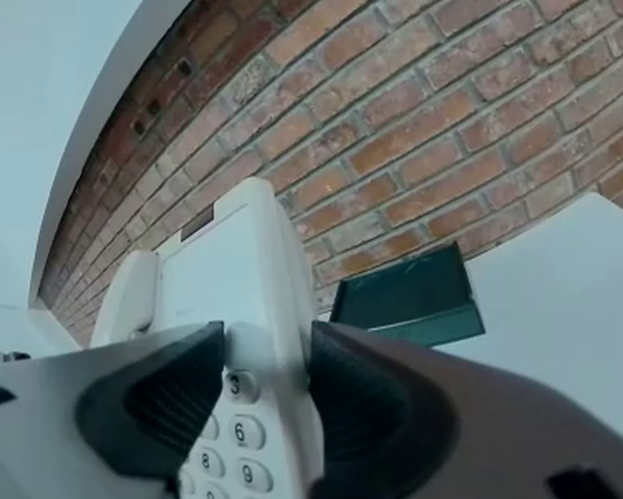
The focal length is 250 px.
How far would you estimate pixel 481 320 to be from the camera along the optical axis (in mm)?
343

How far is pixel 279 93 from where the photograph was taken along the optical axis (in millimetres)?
379

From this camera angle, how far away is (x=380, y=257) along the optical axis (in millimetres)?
520

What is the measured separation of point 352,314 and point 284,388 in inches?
15.27

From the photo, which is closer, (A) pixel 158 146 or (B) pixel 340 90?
(B) pixel 340 90

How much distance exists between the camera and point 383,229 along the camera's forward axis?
48.4cm

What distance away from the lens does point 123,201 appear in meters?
0.59

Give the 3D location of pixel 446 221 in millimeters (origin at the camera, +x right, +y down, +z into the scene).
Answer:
(252, -45, 452)

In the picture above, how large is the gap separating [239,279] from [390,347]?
66 mm

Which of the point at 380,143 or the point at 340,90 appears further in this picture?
the point at 380,143

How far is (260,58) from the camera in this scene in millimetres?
348

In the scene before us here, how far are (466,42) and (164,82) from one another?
0.57 meters

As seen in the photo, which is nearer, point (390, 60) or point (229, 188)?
point (390, 60)

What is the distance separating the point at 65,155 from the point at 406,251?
79.0cm

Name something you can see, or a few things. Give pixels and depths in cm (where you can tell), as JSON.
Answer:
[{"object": "keypad", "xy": [227, 473]}, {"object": "dark box", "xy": [406, 295], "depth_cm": 42.4}, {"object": "telephone", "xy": [257, 441]}]

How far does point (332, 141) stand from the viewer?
412 millimetres

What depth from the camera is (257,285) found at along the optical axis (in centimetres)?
10.5

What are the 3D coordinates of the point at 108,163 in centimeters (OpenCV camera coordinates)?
(-56.5, -22.5, 53.2)
